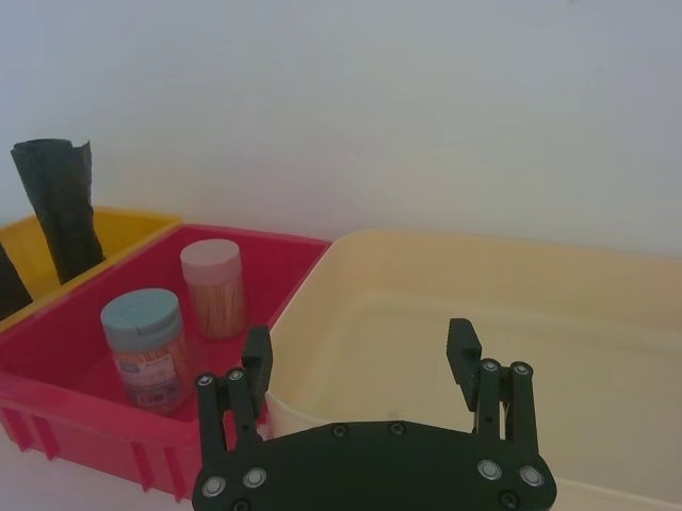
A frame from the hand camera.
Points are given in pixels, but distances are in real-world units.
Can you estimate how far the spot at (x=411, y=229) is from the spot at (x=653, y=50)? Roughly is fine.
around 24 cm
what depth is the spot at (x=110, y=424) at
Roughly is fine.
around 22 cm
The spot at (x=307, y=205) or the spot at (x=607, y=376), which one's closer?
the spot at (x=607, y=376)
